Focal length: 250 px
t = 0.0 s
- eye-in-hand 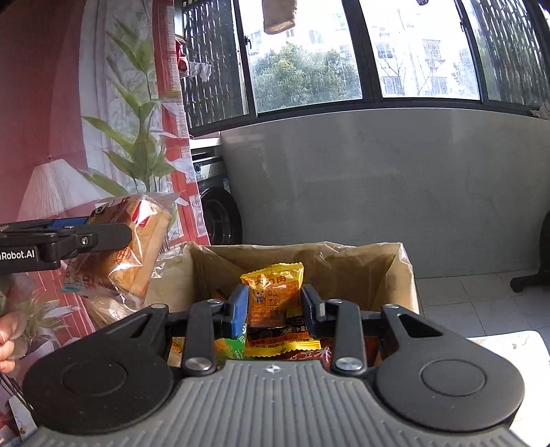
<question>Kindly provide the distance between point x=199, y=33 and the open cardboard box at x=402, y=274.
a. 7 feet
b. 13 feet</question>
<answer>a</answer>
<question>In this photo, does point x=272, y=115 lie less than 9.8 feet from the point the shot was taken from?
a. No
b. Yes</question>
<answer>b</answer>
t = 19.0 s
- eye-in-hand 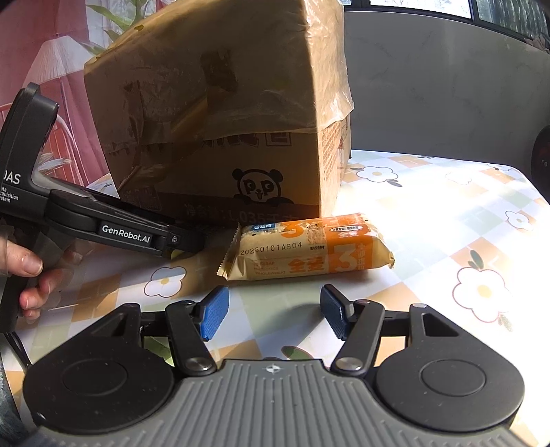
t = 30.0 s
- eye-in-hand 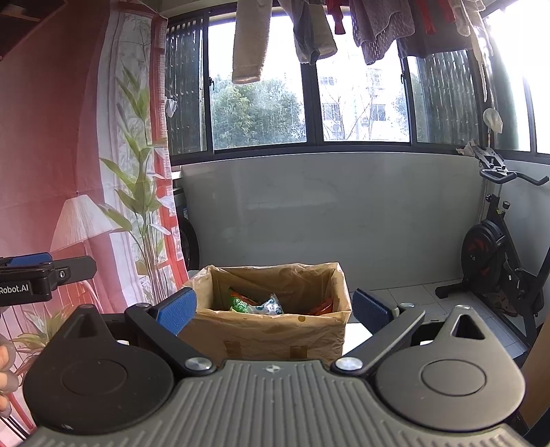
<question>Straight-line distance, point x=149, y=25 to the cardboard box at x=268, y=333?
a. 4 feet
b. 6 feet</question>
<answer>a</answer>
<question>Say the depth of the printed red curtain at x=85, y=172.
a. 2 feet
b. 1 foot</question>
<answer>a</answer>
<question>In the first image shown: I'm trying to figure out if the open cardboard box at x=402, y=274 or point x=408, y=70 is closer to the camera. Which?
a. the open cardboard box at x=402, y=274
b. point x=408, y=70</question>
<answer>a</answer>
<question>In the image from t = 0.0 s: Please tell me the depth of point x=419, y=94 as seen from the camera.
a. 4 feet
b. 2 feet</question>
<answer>a</answer>
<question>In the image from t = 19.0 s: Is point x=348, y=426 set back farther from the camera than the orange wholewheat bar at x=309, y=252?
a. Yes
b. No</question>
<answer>b</answer>
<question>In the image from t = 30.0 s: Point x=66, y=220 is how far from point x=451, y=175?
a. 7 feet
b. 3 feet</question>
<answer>a</answer>
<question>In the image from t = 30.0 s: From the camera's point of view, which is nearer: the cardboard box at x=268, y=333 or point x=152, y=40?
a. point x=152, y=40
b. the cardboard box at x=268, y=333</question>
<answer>b</answer>
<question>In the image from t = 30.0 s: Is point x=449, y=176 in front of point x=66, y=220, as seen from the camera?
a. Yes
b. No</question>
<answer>b</answer>
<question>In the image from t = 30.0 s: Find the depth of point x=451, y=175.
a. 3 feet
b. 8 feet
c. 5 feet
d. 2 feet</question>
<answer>c</answer>
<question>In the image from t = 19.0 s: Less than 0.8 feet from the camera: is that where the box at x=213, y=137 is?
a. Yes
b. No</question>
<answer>a</answer>
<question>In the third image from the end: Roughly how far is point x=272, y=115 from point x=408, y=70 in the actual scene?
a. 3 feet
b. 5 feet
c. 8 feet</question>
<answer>a</answer>
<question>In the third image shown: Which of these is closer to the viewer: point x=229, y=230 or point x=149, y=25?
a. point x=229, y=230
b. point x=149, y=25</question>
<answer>b</answer>
